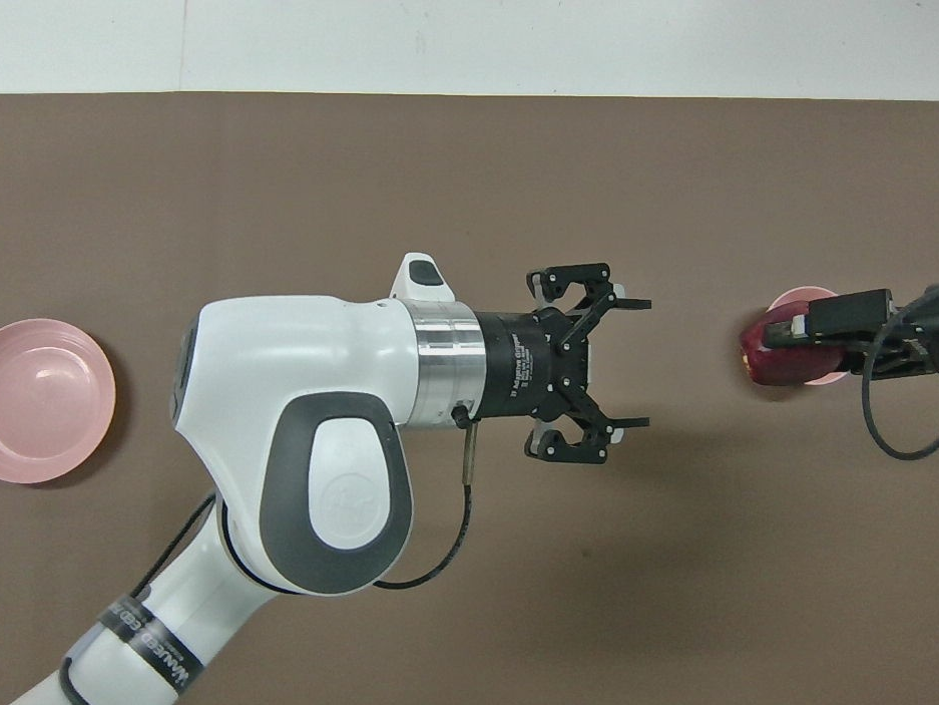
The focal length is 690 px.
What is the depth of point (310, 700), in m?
0.820
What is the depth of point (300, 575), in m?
0.365
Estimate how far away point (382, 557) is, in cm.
37.9
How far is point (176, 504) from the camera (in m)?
0.848
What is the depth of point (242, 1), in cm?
94.9
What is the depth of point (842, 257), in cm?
89.9
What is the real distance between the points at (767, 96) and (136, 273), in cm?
87.2
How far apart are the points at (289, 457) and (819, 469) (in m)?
0.735
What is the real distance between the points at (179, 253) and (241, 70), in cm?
26.6
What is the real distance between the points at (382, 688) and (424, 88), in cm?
77.2
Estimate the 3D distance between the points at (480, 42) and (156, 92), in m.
0.445
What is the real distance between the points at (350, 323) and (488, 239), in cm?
52.4
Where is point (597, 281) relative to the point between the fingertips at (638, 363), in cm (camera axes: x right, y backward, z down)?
-4.1, 3.8, -6.3
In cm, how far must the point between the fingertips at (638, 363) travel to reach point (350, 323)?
26.0
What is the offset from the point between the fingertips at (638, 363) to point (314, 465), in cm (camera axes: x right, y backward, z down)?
-22.0, 19.6, 5.3
